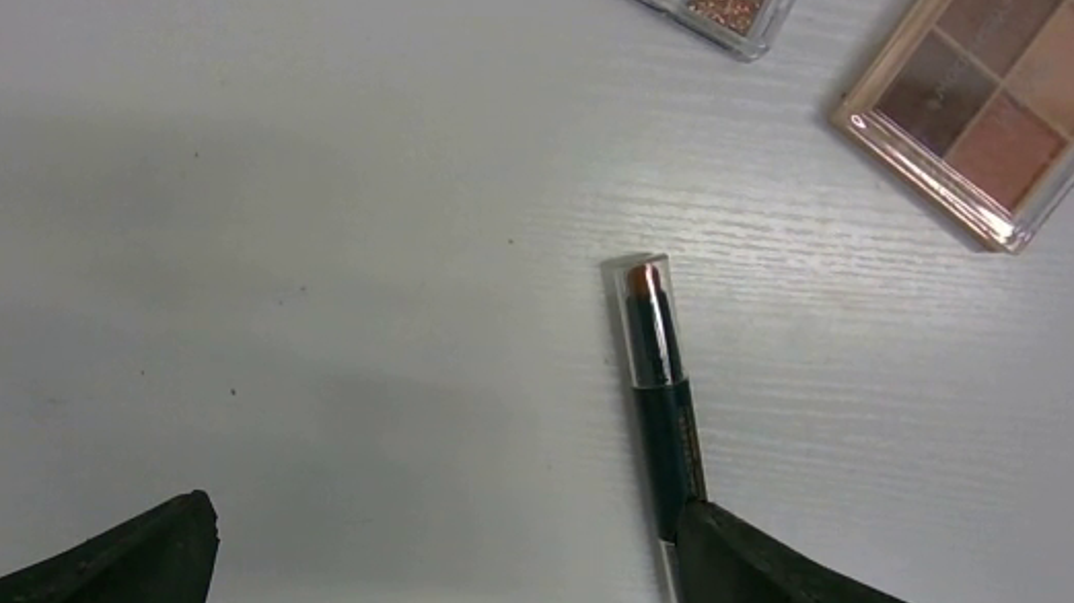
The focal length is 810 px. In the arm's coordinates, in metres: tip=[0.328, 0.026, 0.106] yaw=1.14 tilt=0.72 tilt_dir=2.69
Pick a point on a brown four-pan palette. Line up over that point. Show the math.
Brown four-pan palette: at (992, 97)
Where the gripper would land: (452, 425)
Error right in the image ≈ 0.153 m
Error up in the image ≈ 0.093 m
Image right, in the arm's axes = (cos(yaw), sin(yaw)) = (cos(1.14), sin(1.14)) = (0.418, 0.909)
Image up, in the arm's axes = (-sin(yaw), cos(yaw)) = (-0.909, 0.418)
Move = error right × image right + error up × image up = 0.153 × (0.418, 0.909) + 0.093 × (-0.909, 0.418) = (-0.021, 0.178) m
Goal = tip + move = (0.328, 0.026) + (-0.021, 0.178) = (0.307, 0.204) m
Distance to move = √((-0.021)² + 0.178²) = 0.179 m
Already lined up (within 0.02 m)? 0.179 ≥ 0.02, so no
